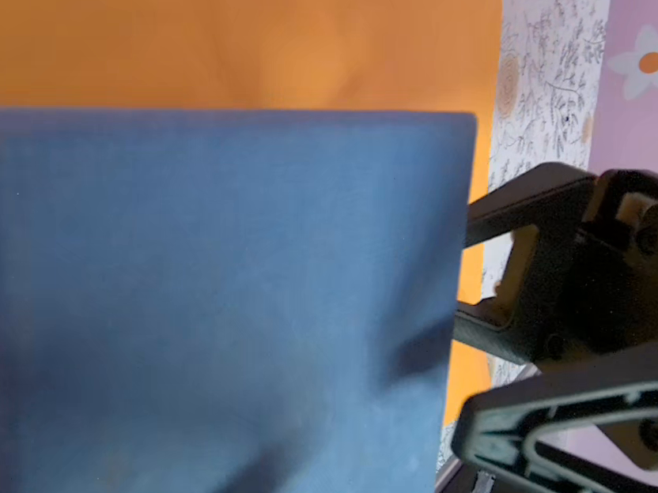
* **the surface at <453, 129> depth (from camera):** 14.2 cm
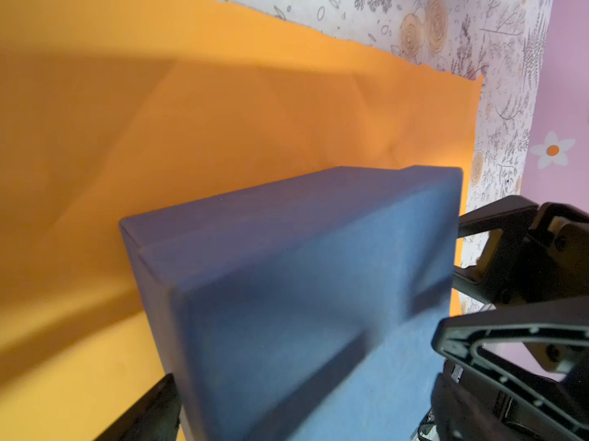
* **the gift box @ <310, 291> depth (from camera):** 7.7 cm
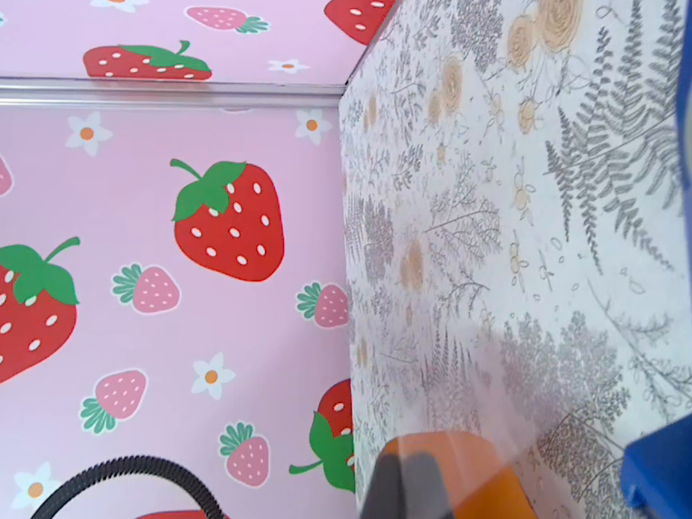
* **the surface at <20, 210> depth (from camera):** 86.8 cm
